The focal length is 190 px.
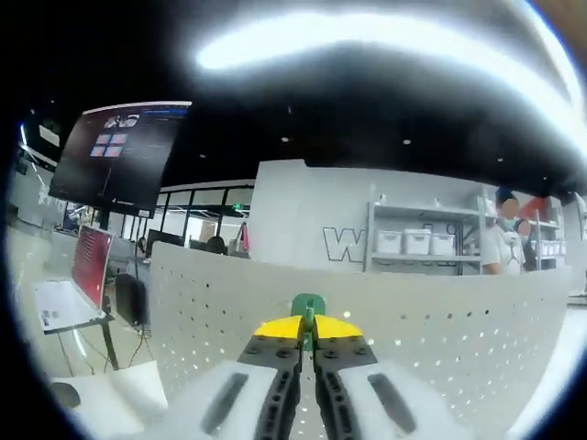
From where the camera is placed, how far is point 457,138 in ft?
5.947

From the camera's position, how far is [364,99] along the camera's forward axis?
1.729 metres

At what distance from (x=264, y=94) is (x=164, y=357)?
2.393 meters

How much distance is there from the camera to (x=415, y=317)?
0.455 feet

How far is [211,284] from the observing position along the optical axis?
19.4cm

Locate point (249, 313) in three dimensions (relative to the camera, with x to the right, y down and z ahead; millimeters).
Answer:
(-56, 90, 176)

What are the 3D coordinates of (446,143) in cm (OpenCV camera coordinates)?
(192.9, -111.5, 196.2)

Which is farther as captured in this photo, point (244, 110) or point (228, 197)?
point (228, 197)

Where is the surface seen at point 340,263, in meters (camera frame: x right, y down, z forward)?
(0.476, 0.520, 2.535)

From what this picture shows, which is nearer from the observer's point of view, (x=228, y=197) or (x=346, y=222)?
(x=346, y=222)

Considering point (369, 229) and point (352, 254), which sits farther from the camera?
point (352, 254)

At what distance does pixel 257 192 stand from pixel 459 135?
3107mm

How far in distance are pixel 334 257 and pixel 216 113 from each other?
2555mm

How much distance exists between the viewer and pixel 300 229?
2.751 meters

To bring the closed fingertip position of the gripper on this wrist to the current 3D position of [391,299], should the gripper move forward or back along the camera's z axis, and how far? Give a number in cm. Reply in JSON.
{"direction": "forward", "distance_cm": 2.1}

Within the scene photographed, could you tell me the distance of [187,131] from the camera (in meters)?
2.387

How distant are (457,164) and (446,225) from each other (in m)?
1.020

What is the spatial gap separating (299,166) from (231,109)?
1.368 m

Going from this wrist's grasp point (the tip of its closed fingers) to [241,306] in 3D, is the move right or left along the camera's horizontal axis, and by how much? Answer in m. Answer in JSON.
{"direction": "left", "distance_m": 0.077}

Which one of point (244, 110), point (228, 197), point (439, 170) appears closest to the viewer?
point (244, 110)

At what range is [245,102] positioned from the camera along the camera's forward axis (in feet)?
6.383

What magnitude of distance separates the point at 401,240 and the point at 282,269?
205.4 centimetres

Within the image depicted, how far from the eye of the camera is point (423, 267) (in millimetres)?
2219

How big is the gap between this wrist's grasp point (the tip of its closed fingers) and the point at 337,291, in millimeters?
38

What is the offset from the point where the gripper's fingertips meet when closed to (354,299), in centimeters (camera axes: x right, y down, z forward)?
(3.2, 1.0, 2.9)

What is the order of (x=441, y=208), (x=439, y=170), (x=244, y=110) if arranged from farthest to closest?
1. (x=439, y=170)
2. (x=244, y=110)
3. (x=441, y=208)

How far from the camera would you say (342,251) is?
258.1 cm
